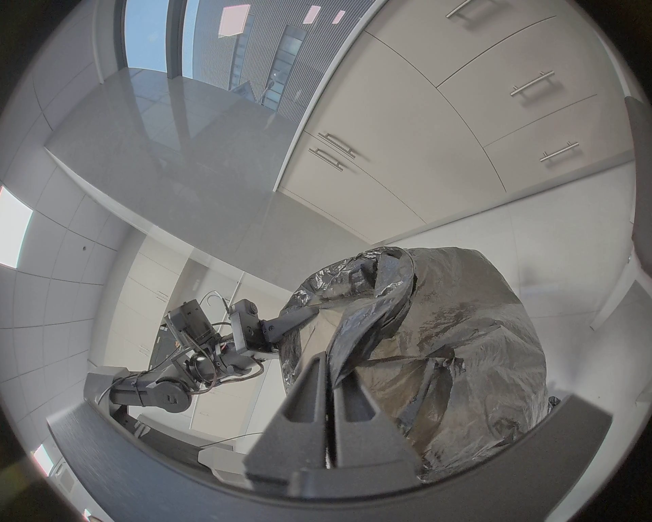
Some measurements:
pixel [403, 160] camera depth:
0.52 m
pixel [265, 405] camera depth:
1.63 m
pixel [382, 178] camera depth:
0.63 m
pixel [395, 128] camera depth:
0.43 m
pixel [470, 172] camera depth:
0.44 m
